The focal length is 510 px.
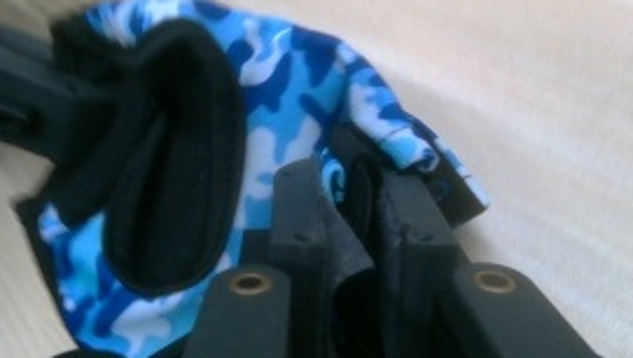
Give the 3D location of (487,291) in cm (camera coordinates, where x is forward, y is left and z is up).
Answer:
(6.7, -2.2, -1.4)

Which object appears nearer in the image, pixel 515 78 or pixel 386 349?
pixel 386 349

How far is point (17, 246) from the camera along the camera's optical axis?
0.538 feet

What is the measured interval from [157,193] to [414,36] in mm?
97

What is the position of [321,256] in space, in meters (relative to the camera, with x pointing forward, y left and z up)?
(0.071, -0.001, -0.011)

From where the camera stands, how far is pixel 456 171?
94 millimetres

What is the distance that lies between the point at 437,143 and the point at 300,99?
0.089 feet

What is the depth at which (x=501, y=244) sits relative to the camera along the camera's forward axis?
12.1 centimetres

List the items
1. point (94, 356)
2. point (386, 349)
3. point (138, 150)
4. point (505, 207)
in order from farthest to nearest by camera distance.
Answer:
point (505, 207) > point (138, 150) > point (386, 349) > point (94, 356)

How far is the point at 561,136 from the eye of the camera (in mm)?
129

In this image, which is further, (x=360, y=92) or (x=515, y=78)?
(x=515, y=78)

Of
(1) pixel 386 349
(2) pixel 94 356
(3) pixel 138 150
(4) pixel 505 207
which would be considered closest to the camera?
(2) pixel 94 356

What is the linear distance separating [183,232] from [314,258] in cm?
3.4

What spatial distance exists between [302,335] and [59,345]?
3.95 inches

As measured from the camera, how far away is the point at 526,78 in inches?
5.50

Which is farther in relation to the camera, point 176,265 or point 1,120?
point 1,120

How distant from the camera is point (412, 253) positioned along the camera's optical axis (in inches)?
2.85

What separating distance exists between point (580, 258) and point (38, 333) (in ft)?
0.48

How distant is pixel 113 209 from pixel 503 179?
0.09 m

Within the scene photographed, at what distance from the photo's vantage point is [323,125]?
99mm

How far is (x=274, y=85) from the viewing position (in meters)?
0.10

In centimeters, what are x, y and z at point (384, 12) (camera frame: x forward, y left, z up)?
(16.5, -2.2, 5.4)

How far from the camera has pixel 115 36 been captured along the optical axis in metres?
0.10
